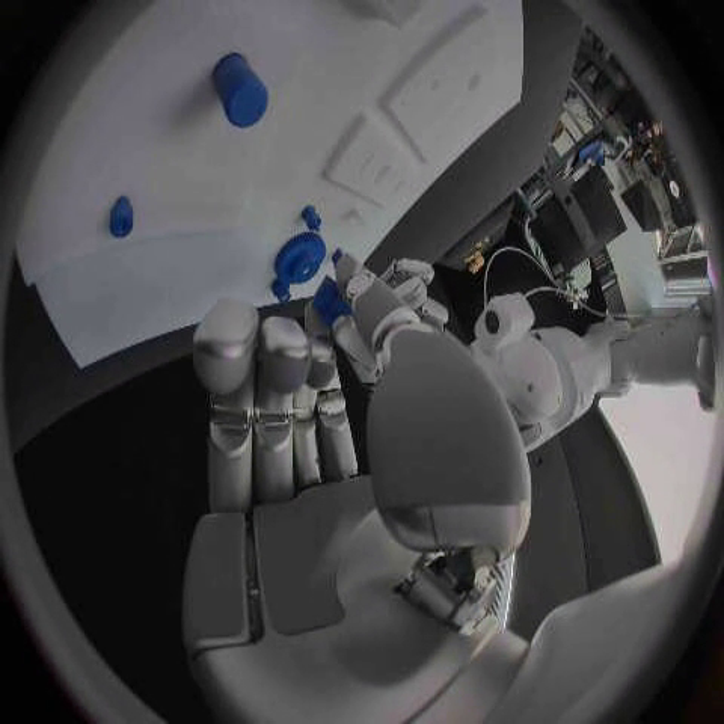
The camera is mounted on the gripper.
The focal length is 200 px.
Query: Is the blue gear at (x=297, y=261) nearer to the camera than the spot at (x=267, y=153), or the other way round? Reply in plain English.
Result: Should be the spot at (x=267, y=153).
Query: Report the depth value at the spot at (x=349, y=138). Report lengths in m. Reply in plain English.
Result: I'd say 0.117 meters.
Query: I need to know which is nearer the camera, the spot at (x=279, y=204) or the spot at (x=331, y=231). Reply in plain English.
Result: The spot at (x=279, y=204) is in front.
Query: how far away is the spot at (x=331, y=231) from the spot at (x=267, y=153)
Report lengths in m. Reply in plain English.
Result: My estimate is 0.116 meters.
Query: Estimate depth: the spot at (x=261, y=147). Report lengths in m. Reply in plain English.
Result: I'd estimate 0.091 meters.
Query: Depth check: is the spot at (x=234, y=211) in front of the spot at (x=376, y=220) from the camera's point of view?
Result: yes
